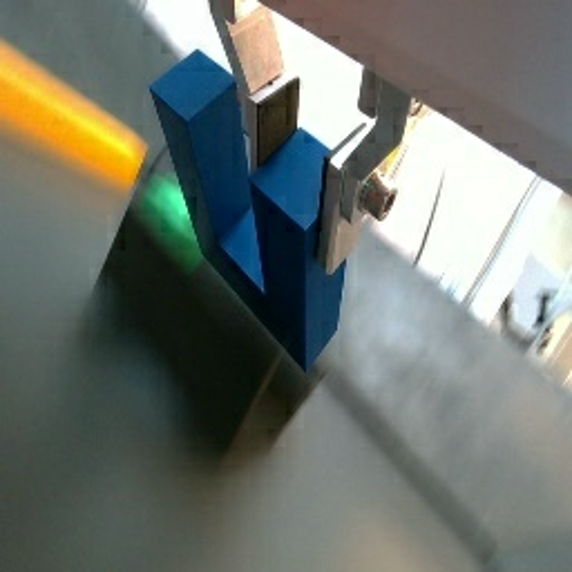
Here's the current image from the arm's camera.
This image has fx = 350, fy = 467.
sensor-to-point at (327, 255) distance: 12.7cm
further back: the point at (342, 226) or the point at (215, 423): the point at (215, 423)
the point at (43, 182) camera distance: 26.9cm
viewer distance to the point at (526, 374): 39.4cm
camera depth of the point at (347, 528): 19.6cm
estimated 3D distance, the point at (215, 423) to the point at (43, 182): 21.5cm
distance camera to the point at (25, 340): 14.2cm
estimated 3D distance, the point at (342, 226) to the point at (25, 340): 13.2cm
